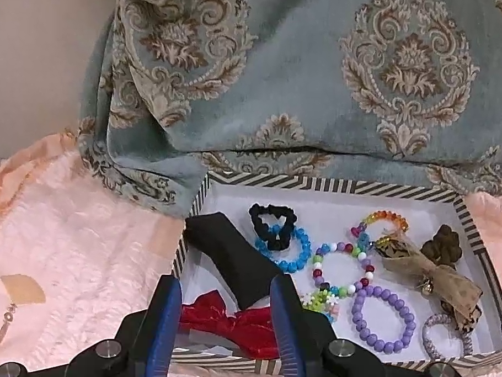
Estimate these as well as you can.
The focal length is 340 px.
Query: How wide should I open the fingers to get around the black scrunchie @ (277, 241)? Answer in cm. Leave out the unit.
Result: 4.3
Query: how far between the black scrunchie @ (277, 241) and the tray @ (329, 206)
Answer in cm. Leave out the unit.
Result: 9.7
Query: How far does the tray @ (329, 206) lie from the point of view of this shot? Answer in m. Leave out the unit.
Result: 0.395
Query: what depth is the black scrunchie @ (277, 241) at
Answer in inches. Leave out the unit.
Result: 13.4
